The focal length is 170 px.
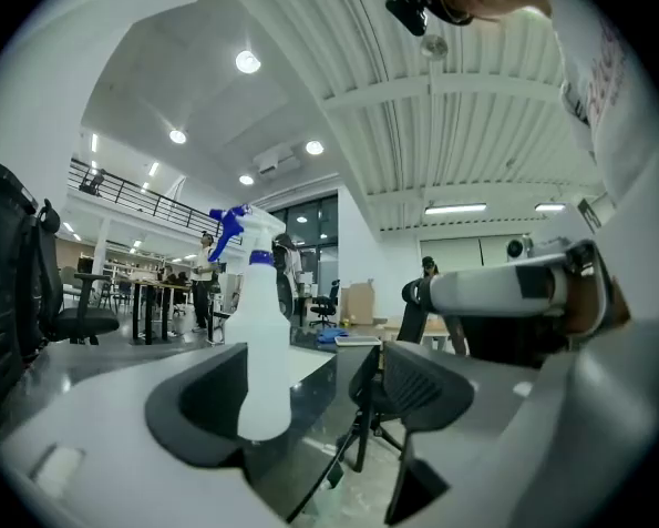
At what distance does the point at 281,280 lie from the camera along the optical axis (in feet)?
4.398

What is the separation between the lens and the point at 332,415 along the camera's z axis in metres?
0.196

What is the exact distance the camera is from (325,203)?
5.816m

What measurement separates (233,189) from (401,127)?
7.002 metres

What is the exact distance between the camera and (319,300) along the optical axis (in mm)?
4218

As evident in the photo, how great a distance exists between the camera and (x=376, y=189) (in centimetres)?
269.1

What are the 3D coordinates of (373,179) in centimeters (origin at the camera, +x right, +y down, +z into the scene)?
(70.6, -133.8, 244.1)

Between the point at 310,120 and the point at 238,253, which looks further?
the point at 238,253

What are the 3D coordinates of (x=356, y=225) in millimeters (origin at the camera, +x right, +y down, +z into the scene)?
(805, -1154, 4944)

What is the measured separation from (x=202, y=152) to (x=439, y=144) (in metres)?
6.967

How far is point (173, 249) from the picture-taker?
179.85 inches

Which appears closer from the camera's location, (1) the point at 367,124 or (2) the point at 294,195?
(1) the point at 367,124

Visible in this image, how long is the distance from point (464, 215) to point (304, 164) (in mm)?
4976

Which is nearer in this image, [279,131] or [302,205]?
[279,131]

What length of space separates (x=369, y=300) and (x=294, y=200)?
4.293 metres

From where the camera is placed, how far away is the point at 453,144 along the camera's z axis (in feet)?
5.129

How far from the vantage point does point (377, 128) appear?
154.9 centimetres
